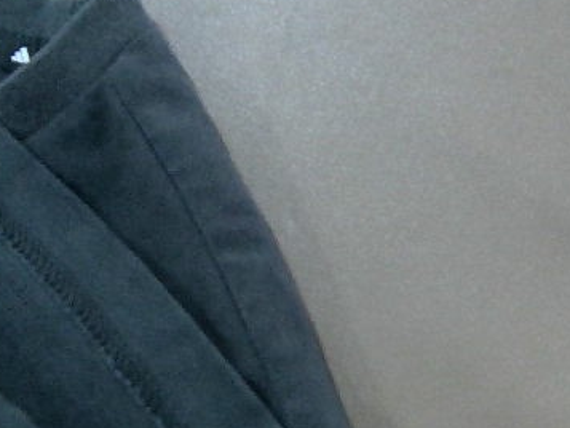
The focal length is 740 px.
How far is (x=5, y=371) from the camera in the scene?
0.572ft

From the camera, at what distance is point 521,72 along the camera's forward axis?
0.172 meters

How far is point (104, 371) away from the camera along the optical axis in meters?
0.166

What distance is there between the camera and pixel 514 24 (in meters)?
0.175

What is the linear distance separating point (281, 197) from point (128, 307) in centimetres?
4.4

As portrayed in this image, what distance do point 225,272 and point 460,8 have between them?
84 millimetres

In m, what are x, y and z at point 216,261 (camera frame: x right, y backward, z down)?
(-0.016, -0.171, 0.011)

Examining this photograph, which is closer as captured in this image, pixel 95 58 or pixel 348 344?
pixel 348 344

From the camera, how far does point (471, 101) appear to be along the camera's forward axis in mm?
173

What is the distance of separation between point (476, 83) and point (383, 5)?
0.031 m

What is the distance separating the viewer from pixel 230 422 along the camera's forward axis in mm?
155

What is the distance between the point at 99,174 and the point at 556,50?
0.112 meters

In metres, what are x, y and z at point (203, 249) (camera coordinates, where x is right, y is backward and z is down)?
(-0.019, -0.172, 0.008)

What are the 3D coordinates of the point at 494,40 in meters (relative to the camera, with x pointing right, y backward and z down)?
(0.049, -0.175, -0.040)

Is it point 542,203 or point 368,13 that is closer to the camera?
point 542,203

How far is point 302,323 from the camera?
0.166 m

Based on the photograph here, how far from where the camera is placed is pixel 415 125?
0.573 ft

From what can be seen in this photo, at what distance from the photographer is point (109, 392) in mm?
164

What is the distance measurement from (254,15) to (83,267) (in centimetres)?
7.7

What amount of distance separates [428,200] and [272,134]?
0.137ft

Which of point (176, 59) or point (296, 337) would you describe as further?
point (176, 59)
